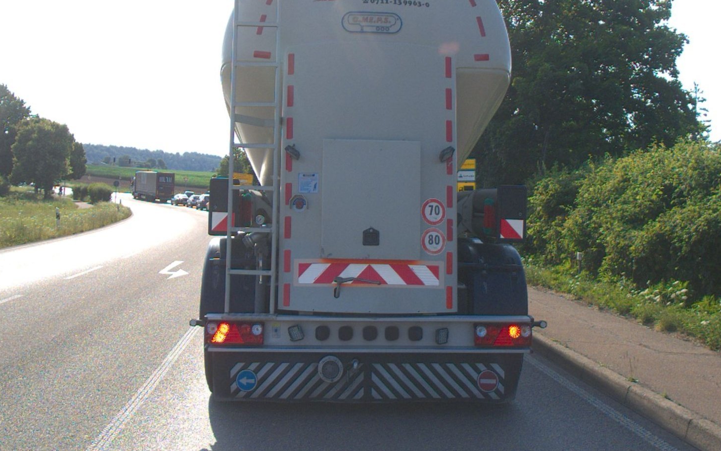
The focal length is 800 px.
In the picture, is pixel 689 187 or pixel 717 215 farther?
pixel 689 187

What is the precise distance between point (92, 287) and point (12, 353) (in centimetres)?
626

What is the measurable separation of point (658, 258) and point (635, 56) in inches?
586

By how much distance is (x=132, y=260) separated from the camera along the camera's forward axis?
20.6 metres

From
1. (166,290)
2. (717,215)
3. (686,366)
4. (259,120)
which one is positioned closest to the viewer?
(259,120)

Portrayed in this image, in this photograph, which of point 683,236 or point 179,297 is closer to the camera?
point 683,236

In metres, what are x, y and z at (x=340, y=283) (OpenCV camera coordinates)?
(-0.15, 0.40, 5.87)

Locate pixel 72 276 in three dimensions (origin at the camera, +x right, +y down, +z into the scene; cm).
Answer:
(-577, 99, 1587)

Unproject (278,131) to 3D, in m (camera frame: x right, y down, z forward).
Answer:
(-0.69, -0.74, 6.62)

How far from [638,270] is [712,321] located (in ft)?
14.6

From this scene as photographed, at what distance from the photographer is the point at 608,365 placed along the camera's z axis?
7.37 m

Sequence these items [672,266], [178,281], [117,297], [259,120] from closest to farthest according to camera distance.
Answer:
1. [259,120]
2. [672,266]
3. [117,297]
4. [178,281]

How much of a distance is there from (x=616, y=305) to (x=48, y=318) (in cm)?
781

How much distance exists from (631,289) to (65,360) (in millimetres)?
8710

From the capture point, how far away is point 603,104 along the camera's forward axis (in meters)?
24.3

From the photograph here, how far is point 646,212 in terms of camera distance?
13211 millimetres

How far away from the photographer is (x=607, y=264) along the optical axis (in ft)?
47.2

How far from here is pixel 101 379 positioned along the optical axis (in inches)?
274

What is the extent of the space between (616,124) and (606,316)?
17.5m

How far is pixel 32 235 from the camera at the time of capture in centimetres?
2776

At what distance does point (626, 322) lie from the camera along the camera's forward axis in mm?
10488

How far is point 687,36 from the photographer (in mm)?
25610
